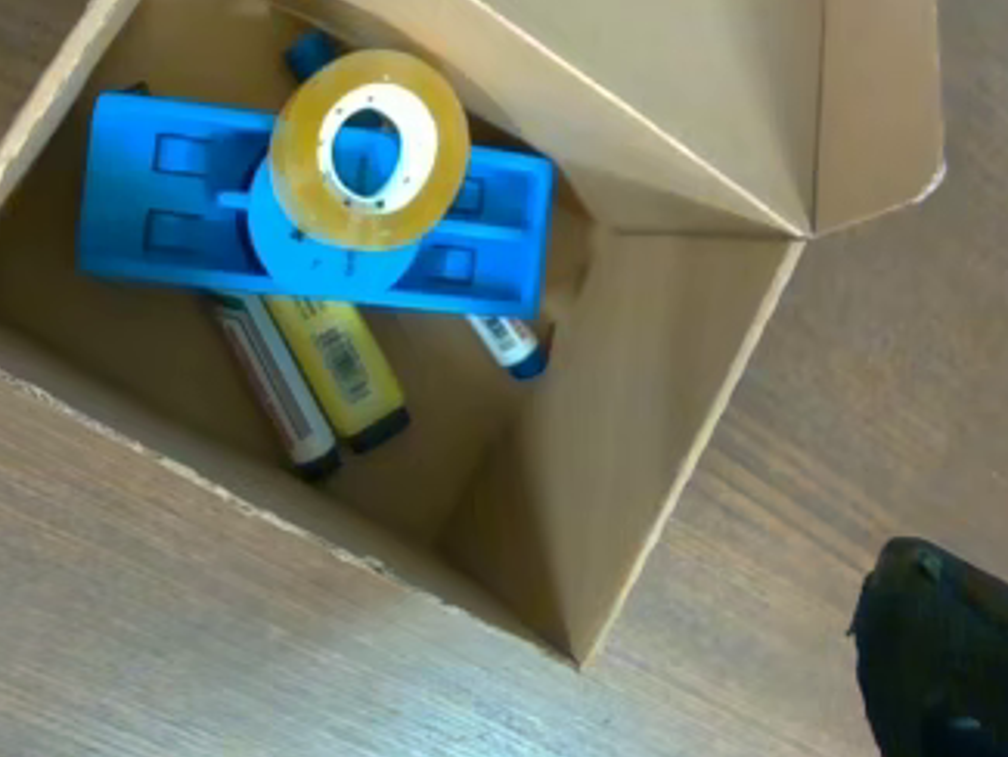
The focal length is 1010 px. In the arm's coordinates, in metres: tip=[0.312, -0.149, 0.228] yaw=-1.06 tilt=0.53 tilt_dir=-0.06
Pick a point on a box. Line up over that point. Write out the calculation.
Box: at (668, 420)
Where the gripper would land: (148, 324)
Gap right in the picture ≈ 0.135 m
Gap up in the picture ≈ -0.021 m
Picture right, in the arm's axes = (cos(yaw), sin(yaw)) = (cos(-1.06), sin(-1.06)) = (0.489, -0.872)
Picture up, in the arm's axes = (-sin(yaw), cos(yaw)) = (0.872, 0.489)
Move = gap right * picture right + gap up * picture up = 0.135 * (0.489, -0.872) + (-0.021) * (0.872, 0.489) = (0.048, -0.128) m
New position = tip + move = (0.312, -0.149) + (0.048, -0.128) = (0.360, -0.277) m
Distance to move = sqrt(0.048^2 + (-0.128)^2) = 0.137 m
Already lined up (within 0.02 m)? 0.137 >= 0.02, so no
